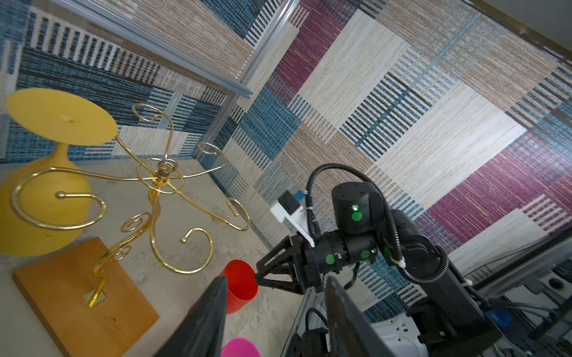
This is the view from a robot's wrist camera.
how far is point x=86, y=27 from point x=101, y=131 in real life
around 14.5 in
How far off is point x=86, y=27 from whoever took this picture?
around 16.0 in
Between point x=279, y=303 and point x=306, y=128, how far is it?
around 22.6 in
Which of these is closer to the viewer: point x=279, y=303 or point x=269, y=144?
point x=279, y=303
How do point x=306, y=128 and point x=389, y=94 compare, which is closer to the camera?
point x=389, y=94
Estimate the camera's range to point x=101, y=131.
around 8.3 in
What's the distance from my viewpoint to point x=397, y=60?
around 24.0 in
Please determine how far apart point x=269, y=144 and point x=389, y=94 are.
around 17.6 in
